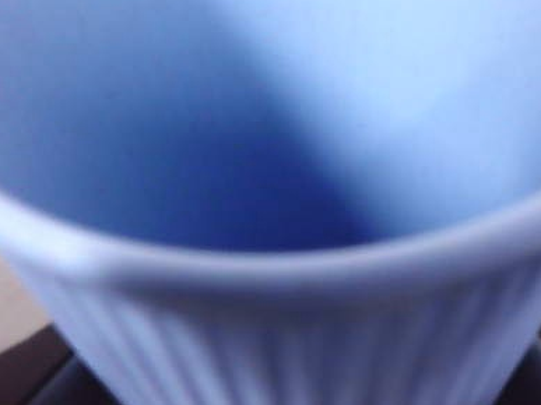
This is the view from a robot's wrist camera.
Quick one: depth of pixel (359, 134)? Approx. 122 mm
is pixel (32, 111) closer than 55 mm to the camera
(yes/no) No
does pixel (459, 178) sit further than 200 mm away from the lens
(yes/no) No
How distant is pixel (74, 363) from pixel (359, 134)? Approx. 65 mm
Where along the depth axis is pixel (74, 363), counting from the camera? Approx. 108 mm
